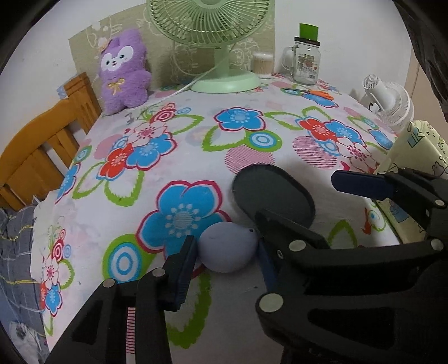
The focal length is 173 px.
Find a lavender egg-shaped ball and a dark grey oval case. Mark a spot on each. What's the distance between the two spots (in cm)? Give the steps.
Lavender egg-shaped ball: pixel (227, 246), depth ~ 11.1 cm
Dark grey oval case: pixel (273, 193), depth ~ 12.9 cm
Gap in the image plane ~ 5.0 cm
Depth gap = 12.9 - 11.1 = 1.8 cm
Total distance = sqrt(gap in the image plane**2 + depth gap**2) = sqrt(5.0**2 + 1.8**2) = 5.3 cm
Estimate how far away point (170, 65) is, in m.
0.358
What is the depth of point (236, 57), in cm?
38.6
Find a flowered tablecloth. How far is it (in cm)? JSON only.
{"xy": [179, 156], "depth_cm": 19.5}
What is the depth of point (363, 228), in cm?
12.5
